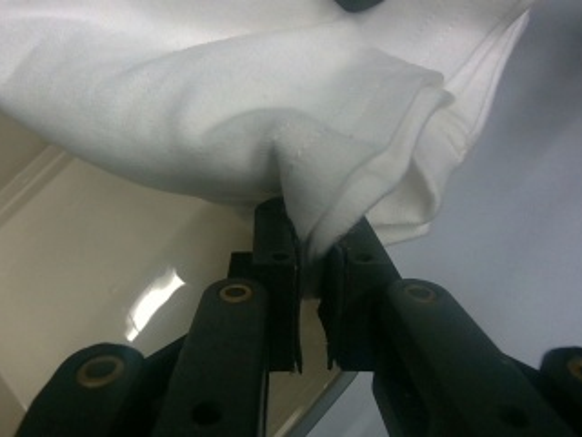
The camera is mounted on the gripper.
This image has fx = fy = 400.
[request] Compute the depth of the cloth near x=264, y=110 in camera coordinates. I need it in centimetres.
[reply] 9.3
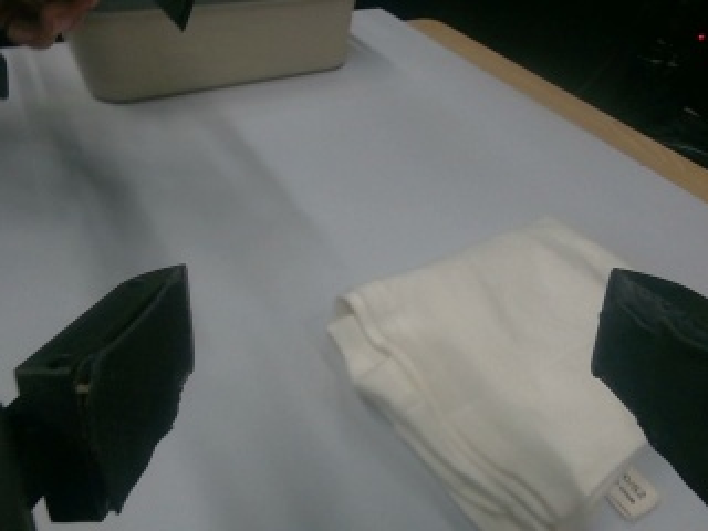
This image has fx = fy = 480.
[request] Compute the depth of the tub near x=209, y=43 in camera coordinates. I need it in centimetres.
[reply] 39.6
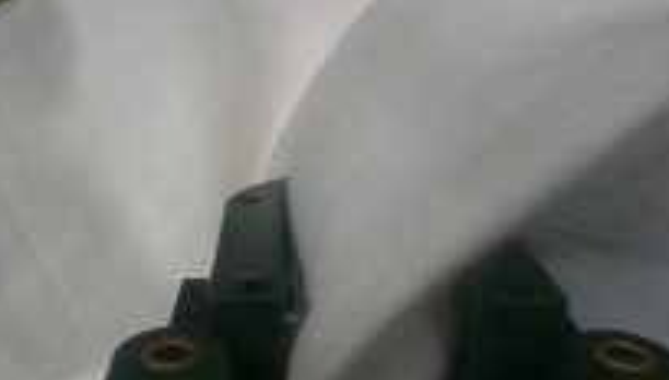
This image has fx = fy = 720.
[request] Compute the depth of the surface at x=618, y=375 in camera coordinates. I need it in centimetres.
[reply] 6.9
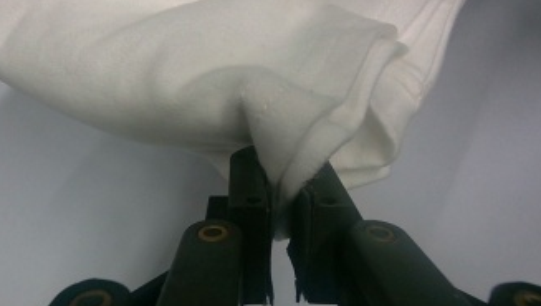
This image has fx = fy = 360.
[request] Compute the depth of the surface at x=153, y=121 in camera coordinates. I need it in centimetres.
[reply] 9.6
